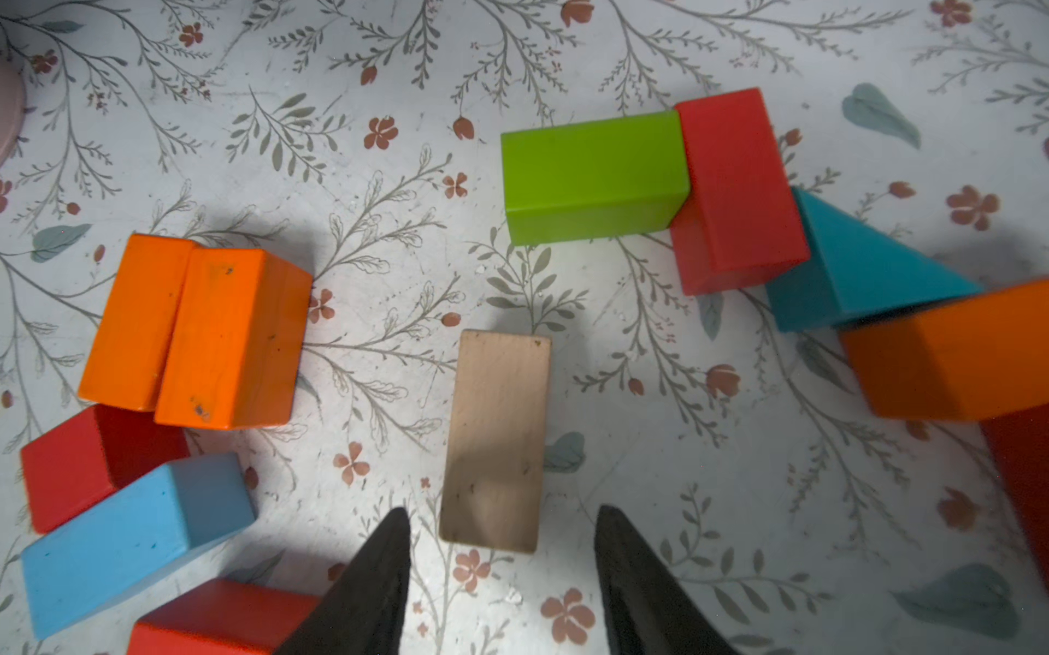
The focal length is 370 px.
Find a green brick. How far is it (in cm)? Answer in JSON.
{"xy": [594, 177], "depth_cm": 12.2}
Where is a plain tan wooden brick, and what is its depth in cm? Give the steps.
Pixel: (496, 436)
Edge pixels: (449, 436), (545, 446)
Size in the image = sqrt((545 - 449)^2 + (446 - 436)^2) = 97 px
True size: about 2.9 cm
Distance from the camera = focal length * true size / size in the image = 370 * 2.9 / 97 = 11.1 cm
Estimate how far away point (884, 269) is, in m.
0.107
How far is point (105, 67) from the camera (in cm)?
19.6
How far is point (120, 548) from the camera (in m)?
0.116
